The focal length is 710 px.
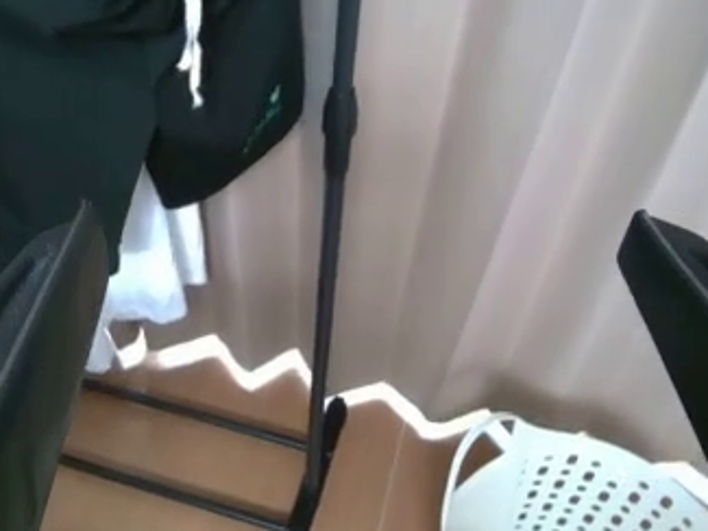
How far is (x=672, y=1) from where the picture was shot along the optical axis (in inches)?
28.84

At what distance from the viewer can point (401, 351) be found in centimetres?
132.0

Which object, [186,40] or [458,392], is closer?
[186,40]

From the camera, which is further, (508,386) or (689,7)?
(508,386)

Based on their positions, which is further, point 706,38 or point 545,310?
point 545,310

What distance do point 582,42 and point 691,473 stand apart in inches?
35.98

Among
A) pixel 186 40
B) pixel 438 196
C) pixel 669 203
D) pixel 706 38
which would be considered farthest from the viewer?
pixel 438 196

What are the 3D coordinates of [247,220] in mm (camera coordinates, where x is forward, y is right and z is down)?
(1098, -169, -70)

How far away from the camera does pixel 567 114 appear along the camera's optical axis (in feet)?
2.759

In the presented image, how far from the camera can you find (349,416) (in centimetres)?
135.9

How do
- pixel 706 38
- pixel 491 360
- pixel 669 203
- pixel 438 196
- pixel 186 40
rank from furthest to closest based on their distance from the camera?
pixel 491 360 > pixel 438 196 > pixel 669 203 > pixel 706 38 > pixel 186 40

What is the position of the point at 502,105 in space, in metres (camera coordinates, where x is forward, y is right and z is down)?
(0.875, 0.179, -0.196)

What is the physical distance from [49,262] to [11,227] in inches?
22.87

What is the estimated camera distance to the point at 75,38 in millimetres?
549

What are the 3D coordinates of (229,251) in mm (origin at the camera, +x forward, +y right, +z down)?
(1125, -201, -23)

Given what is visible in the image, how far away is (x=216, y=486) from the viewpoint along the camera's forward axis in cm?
122.8

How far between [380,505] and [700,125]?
0.797 metres

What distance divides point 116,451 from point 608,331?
86.6 cm

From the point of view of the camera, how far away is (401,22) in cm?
82.7

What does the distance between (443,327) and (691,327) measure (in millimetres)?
1072

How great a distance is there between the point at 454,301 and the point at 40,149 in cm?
70.0

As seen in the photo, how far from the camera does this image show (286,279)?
1252mm

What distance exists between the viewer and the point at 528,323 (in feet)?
3.790
